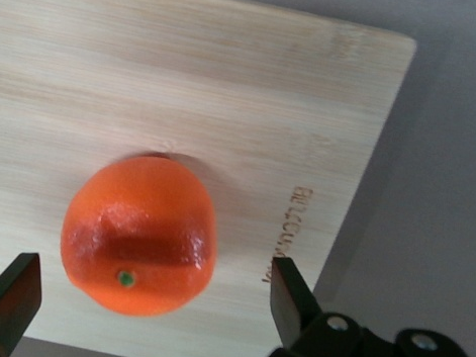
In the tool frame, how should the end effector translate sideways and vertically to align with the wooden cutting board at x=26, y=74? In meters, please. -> left by 0.066, then up by 0.087
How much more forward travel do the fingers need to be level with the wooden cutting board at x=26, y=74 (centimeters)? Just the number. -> 3.8
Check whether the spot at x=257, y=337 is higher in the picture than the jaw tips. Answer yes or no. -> no
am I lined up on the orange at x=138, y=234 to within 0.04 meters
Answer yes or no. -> yes
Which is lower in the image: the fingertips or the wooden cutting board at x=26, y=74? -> the fingertips
